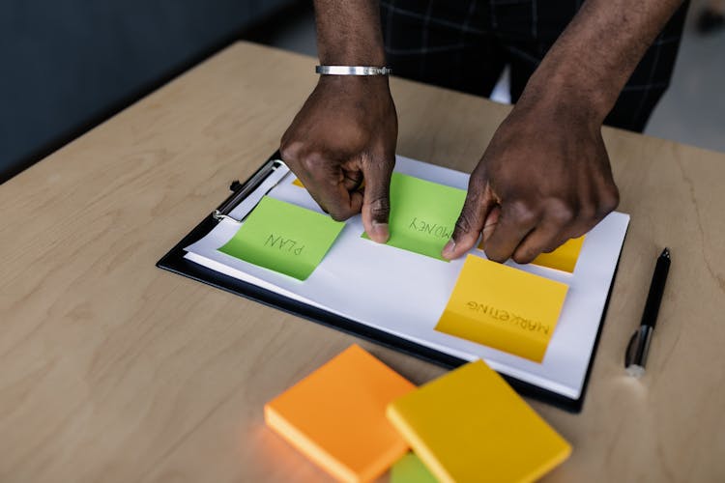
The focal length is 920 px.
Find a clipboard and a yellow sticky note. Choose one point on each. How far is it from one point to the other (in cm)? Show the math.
Clipboard: pixel (330, 317), depth: about 62.3 cm
Yellow sticky note: pixel (504, 308), depth: about 61.8 cm
Difference in the image plane: about 11.7 cm
Depth difference = 62.3 - 61.8 = 0.5 cm
Distance = sqrt(difference in the image plane^2 + depth difference^2) = sqrt(11.7^2 + 0.5^2) = 11.7 cm
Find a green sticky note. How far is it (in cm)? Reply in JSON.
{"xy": [284, 238], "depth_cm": 67.5}
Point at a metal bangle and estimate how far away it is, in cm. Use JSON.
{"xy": [352, 71], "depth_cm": 72.8}
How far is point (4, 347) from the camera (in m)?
0.602
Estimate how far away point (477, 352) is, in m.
0.593
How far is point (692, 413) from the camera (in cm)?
56.9
